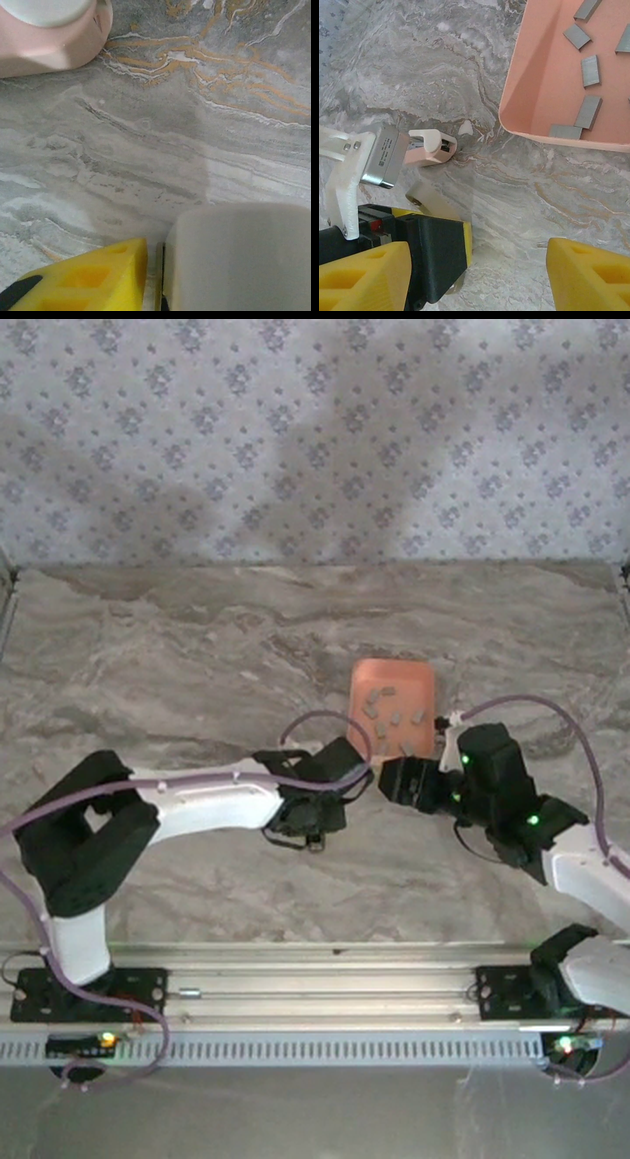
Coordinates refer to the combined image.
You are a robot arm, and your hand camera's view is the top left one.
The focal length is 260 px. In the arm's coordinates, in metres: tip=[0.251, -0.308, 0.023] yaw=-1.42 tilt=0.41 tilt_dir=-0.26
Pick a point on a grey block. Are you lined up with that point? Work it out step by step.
Grey block: at (247, 260)
Where the gripper would land: (188, 244)
Error right in the picture ~ 0.006 m
Error up in the picture ~ 0.016 m, ignoring height (the point only appears below the landing spot because of the viewpoint)
Picture right, in the arm's axes = (cos(yaw), sin(yaw)) = (cos(-1.42), sin(-1.42)) = (0.150, -0.989)
Picture up, in the arm's axes = (-sin(yaw), cos(yaw)) = (0.989, 0.150)
Move = error right * picture right + error up * picture up = 0.006 * (0.150, -0.989) + 0.016 * (0.989, 0.150) = (0.017, -0.004) m
New position = tip + move = (0.251, -0.308) + (0.017, -0.004) = (0.268, -0.312) m
Distance to move = sqrt(0.017**2 + (-0.004)**2) = 0.017 m
Lined up (within 0.02 m)? 0.017 < 0.02, so yes
